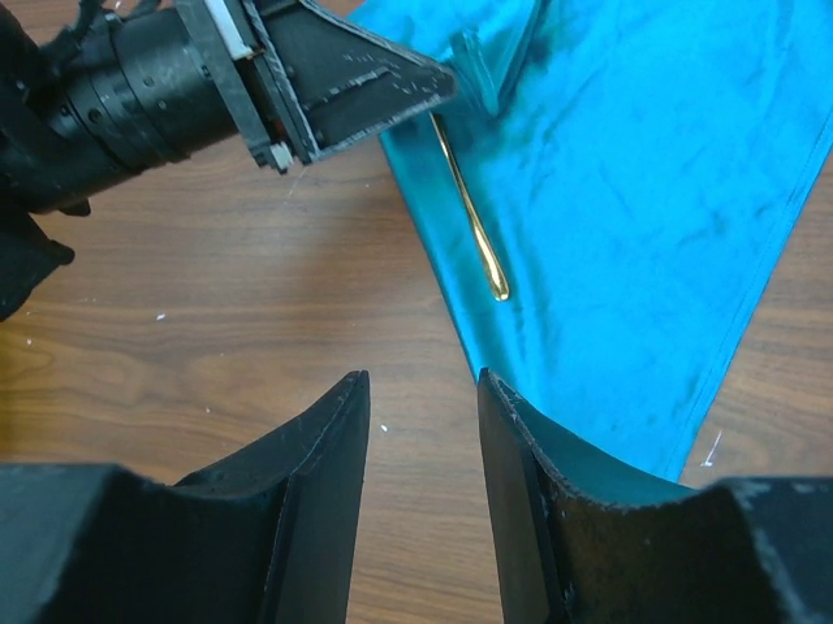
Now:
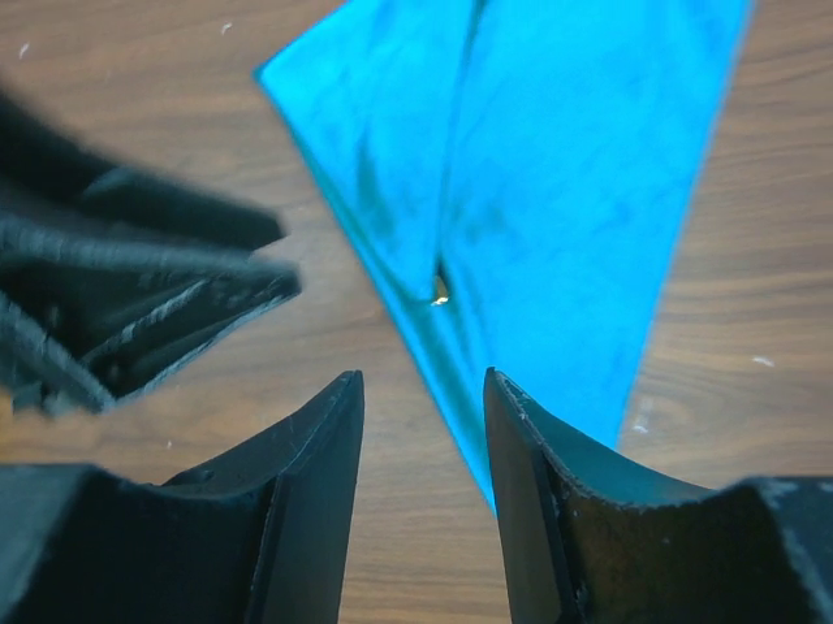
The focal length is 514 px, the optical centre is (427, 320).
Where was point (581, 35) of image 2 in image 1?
[691, 27]
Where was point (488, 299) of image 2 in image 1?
[554, 302]
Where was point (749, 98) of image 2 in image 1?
out of view
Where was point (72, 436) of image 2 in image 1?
[116, 390]
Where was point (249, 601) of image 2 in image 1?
on the gripper
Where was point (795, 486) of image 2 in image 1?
on the gripper
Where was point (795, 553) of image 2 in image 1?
on the gripper
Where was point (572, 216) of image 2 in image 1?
[657, 222]
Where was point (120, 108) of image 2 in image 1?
hidden
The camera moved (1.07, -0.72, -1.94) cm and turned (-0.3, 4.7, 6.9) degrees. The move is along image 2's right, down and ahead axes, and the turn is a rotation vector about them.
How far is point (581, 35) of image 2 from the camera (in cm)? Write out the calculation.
Same point in image 1: (691, 27)
Lens distortion: small
Without the rotation = (691, 27) rotated by (0.3, -4.7, -6.9) degrees = (605, 7)
Disparity in y = 7 − 35 = -28 px
Pixels from centre = 7 − 320 = -313 px
Depth = (focal length × move down − pixels from centre × move ahead) / disparity = (514 × (-0.72) − (-313) × (-1.94)) / (-28) = (-370.08 − 607.22) / (-28) = -977.3 / (-28) = 34.9 cm
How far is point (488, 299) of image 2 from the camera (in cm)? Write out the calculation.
Same point in image 1: (554, 302)
Lens distortion: small
Without the rotation = (554, 302) rotated by (0.3, -4.7, -6.9) degrees = (507, 287)
Disparity in x = 507 − 488 = 19 px
Pixels from centre = 507 − 427 = 80 px
Depth = (focal length × move right − pixels from centre × move ahead) / disparity = (514 × 1.07 − 80 × (-1.94)) / 19 = (549.98 − (-155.2)) / 19 = 705.18 / 19 = 37.1 cm
